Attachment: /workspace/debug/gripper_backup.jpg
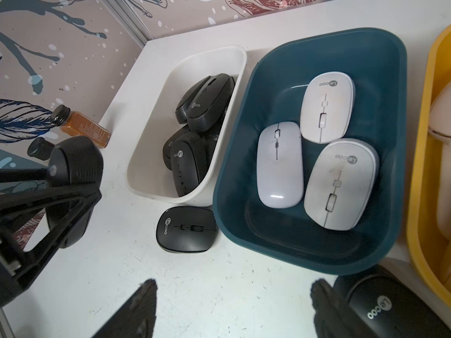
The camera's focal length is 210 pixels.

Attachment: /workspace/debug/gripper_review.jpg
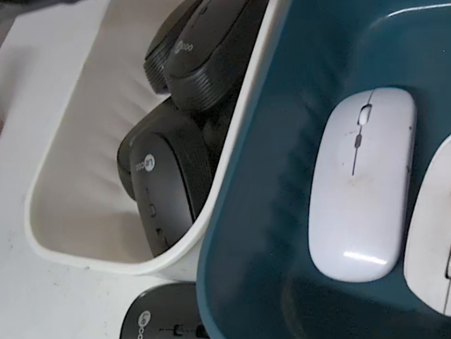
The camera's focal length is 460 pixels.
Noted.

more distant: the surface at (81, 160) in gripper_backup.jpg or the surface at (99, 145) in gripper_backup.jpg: surface at (99, 145) in gripper_backup.jpg
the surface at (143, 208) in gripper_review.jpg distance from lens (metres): 0.313
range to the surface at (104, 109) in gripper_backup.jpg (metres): 0.655
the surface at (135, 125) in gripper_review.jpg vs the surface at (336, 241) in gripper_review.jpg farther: surface at (135, 125) in gripper_review.jpg
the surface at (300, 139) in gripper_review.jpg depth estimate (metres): 0.279
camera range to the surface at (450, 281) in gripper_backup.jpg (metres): 0.146
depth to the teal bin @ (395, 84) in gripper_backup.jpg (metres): 0.192
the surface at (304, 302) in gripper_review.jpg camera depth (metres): 0.255
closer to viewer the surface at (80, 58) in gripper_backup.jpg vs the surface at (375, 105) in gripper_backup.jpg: surface at (375, 105) in gripper_backup.jpg
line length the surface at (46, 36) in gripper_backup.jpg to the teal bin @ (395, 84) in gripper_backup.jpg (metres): 0.717
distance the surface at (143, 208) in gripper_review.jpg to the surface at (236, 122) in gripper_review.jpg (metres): 0.089
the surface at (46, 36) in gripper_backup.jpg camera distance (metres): 0.526
